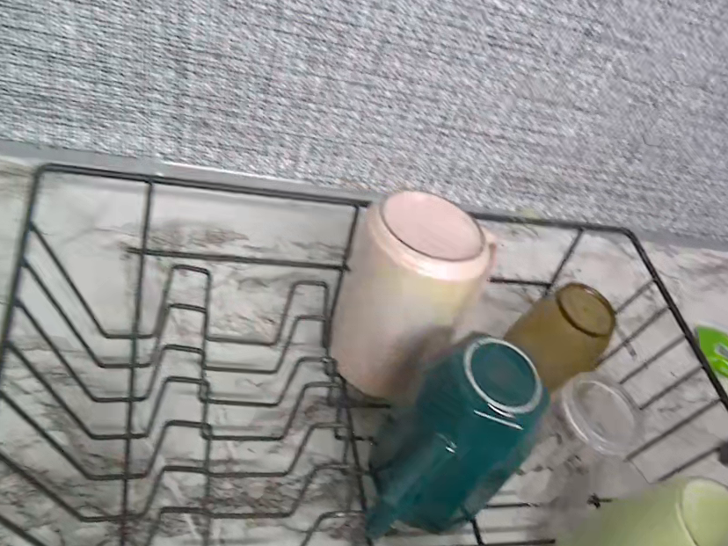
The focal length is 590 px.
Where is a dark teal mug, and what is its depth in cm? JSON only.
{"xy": [451, 446], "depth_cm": 31.3}
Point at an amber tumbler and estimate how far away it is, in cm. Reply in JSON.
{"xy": [562, 332], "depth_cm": 41.3}
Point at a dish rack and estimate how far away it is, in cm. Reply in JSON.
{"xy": [163, 544], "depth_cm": 35.3}
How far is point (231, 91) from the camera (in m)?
0.542
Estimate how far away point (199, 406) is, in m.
0.410
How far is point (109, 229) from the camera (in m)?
0.483
